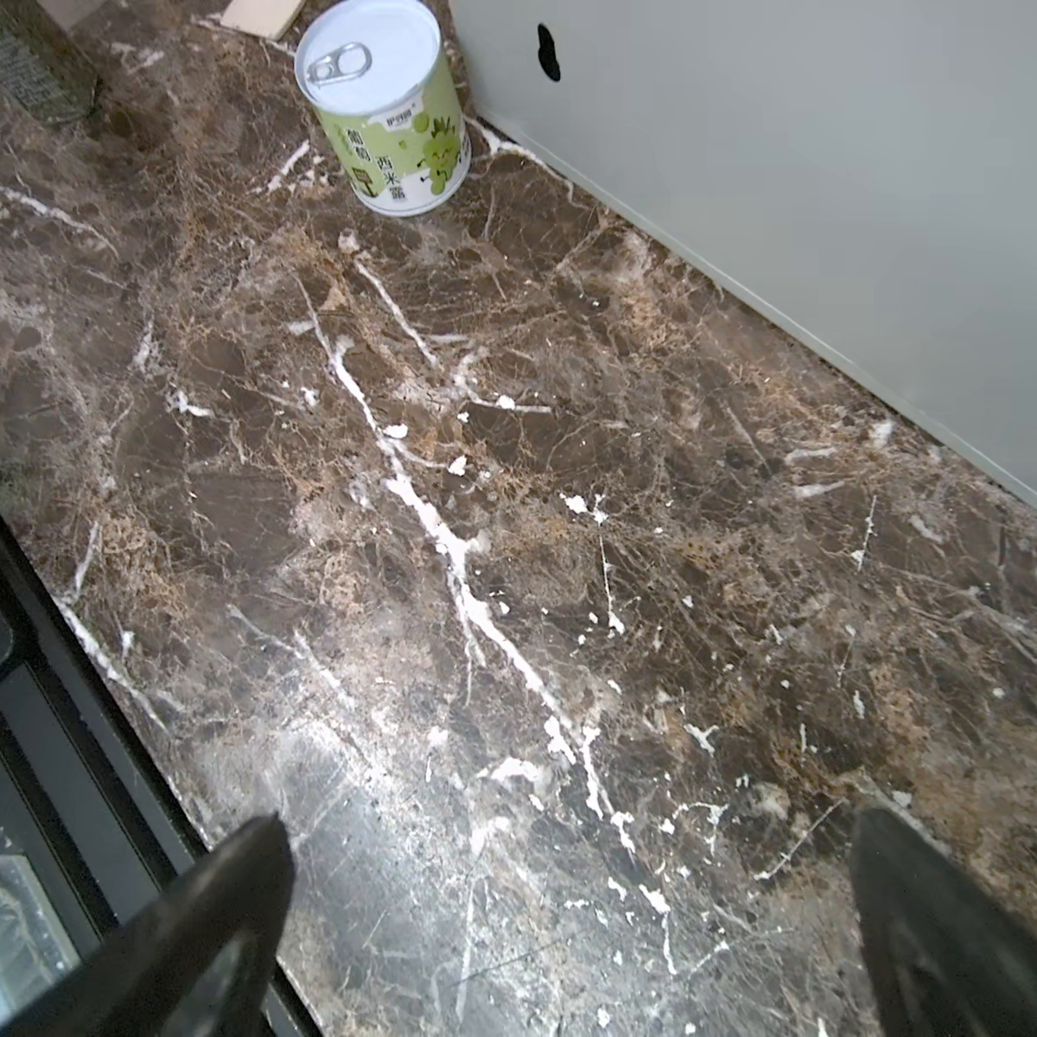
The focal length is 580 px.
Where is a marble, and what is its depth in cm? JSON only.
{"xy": [514, 577], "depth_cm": 27.4}
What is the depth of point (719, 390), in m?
0.289
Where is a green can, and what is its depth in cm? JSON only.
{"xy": [371, 62], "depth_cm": 28.9}
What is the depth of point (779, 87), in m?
0.200
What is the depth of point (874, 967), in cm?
8.7
